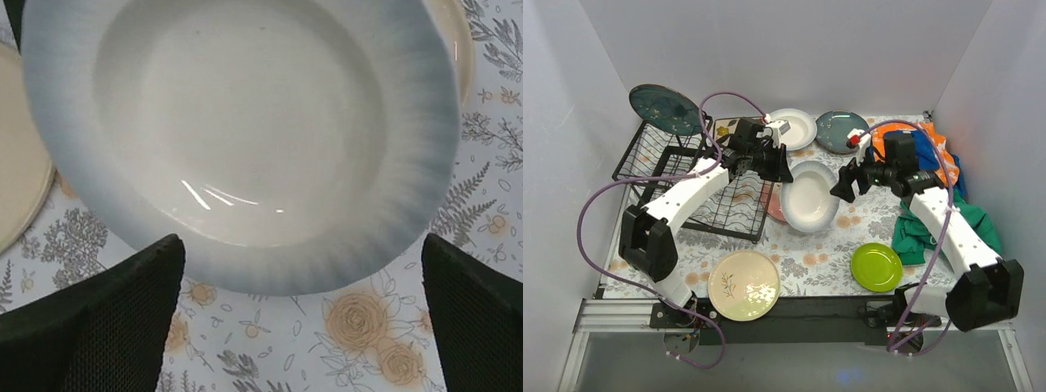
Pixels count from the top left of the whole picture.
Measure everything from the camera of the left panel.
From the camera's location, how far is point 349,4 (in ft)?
0.573

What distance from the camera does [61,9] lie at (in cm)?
20.2

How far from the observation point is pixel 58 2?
201mm

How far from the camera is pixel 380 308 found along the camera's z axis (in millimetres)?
328

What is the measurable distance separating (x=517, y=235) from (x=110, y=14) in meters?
0.290

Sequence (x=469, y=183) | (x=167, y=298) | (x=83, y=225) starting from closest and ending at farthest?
(x=167, y=298) → (x=469, y=183) → (x=83, y=225)

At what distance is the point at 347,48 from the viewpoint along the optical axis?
189 millimetres

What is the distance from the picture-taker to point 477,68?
336 millimetres

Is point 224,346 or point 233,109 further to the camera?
point 224,346

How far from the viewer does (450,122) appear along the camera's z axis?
18.5cm

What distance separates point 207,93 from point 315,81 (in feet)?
0.182

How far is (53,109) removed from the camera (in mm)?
234

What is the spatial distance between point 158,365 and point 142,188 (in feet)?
0.475

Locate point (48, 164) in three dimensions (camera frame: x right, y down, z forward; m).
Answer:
(-0.174, -0.025, 0.396)

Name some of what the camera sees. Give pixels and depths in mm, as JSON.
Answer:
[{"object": "plate", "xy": [241, 85], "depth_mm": 225}]

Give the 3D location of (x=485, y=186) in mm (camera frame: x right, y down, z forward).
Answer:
(163, -7, 323)

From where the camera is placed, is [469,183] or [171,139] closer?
[171,139]

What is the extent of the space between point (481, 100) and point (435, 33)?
19.1 centimetres
